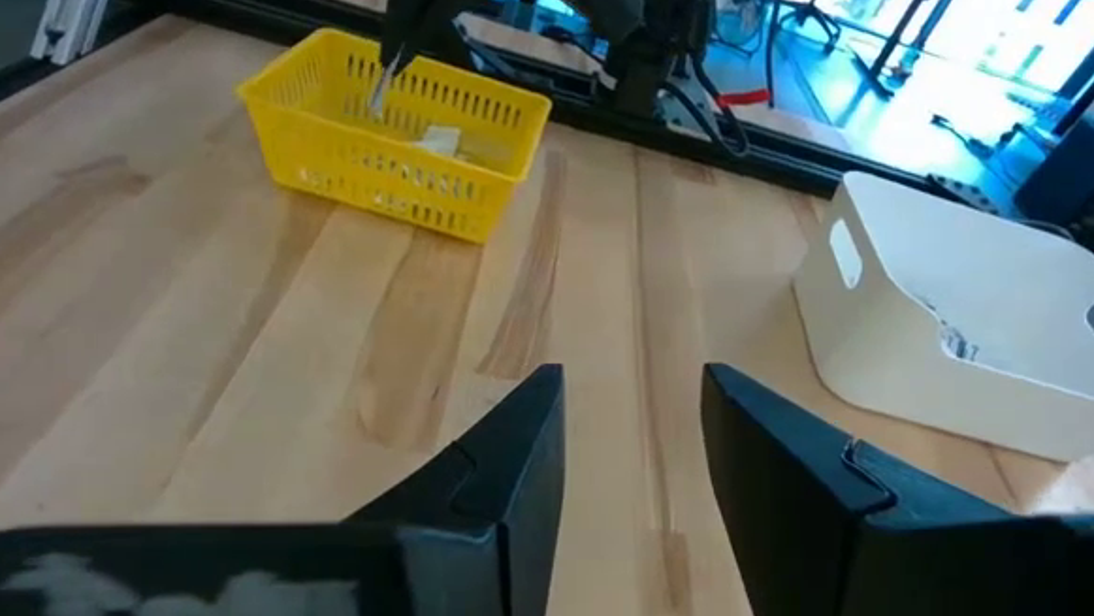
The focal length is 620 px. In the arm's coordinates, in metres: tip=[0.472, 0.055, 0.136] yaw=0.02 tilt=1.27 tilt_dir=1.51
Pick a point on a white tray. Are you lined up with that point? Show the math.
White tray: pixel (987, 324)
Going straight down, the gripper lands: below the image
Gap right in the image ≈ 0.321 m
Gap up in the image ≈ 0.261 m
Image right, in the arm's axes = (cos(yaw), sin(yaw)) = (cos(0.02), sin(0.02)) = (1.000, 0.020)
Image up, in the arm's axes = (-sin(yaw), cos(yaw)) = (-0.020, 1.000)
Move = gap right × image right + gap up × image up = 0.321 × (1.000, 0.020) + 0.261 × (-0.020, 1.000) = (0.316, 0.267) m
Target = tip + move = (0.472, 0.055) + (0.316, 0.267) = (0.788, 0.322) m
Distance to move = √(0.316² + 0.267²) = 0.414 m
Lined up (within 0.02 m)? 0.414 ≥ 0.02, so no
